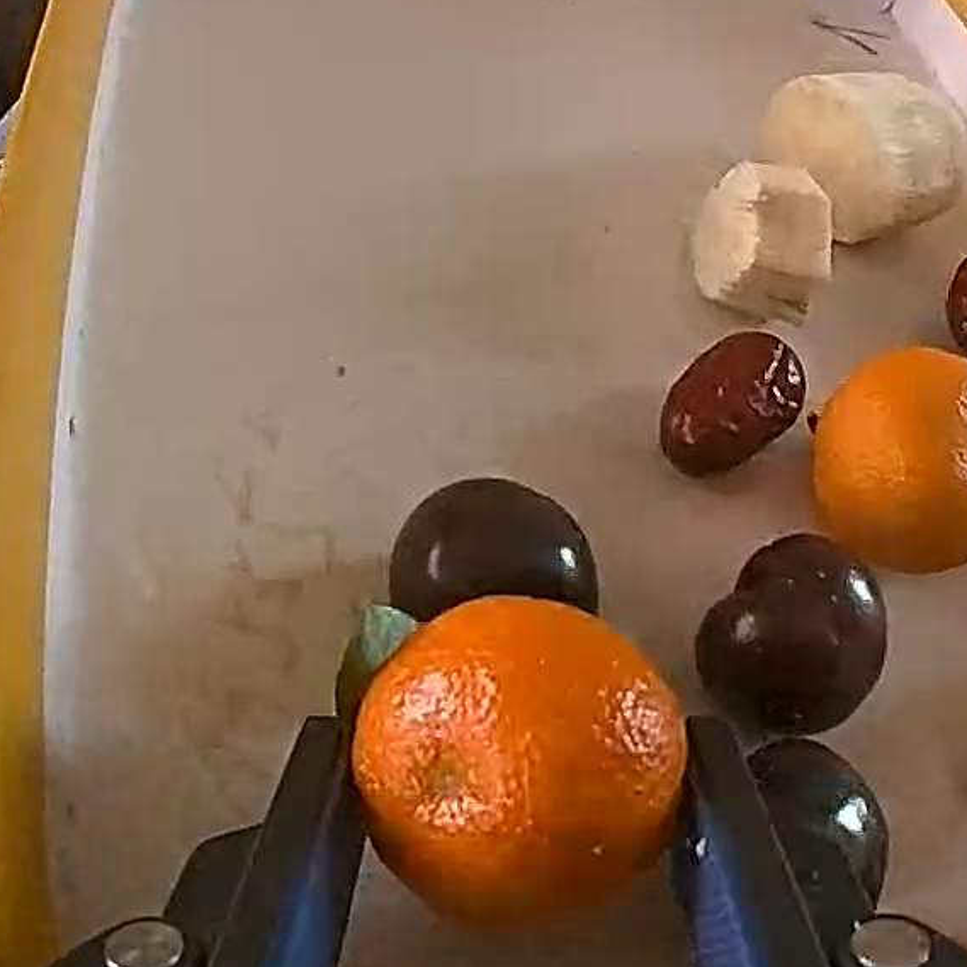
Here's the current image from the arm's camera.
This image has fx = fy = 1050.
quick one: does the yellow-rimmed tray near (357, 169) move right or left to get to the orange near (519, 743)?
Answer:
Right
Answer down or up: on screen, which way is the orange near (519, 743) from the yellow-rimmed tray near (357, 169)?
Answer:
Down
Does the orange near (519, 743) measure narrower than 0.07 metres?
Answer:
Yes
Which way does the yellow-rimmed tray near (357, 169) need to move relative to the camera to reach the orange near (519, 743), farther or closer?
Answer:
Closer
